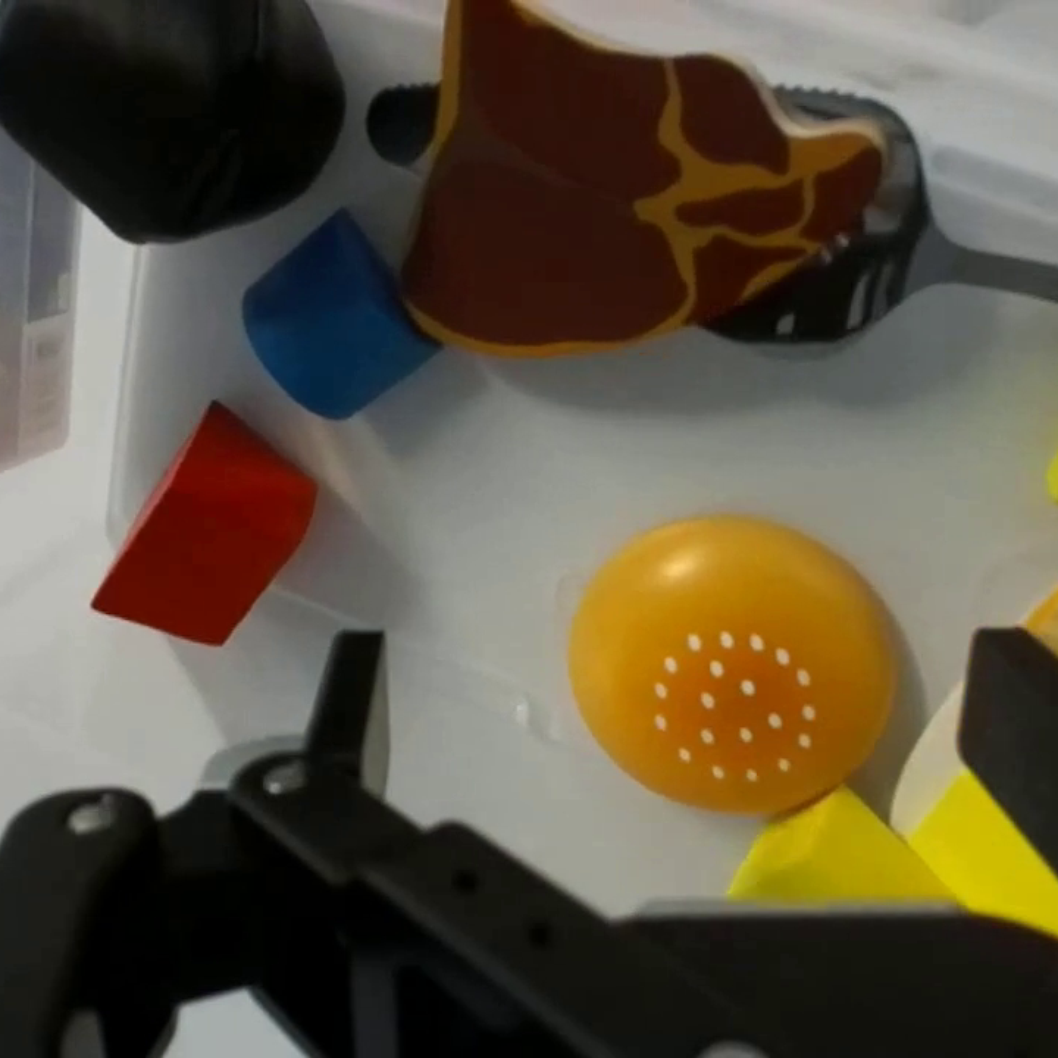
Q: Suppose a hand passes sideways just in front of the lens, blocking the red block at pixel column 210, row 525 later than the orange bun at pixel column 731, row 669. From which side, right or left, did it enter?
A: Right.
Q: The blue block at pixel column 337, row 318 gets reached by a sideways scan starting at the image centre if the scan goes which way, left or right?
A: Left.
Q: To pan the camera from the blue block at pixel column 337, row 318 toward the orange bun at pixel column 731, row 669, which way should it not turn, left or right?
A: Left.
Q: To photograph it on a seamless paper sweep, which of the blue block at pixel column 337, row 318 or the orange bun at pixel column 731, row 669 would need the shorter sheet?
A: The blue block.
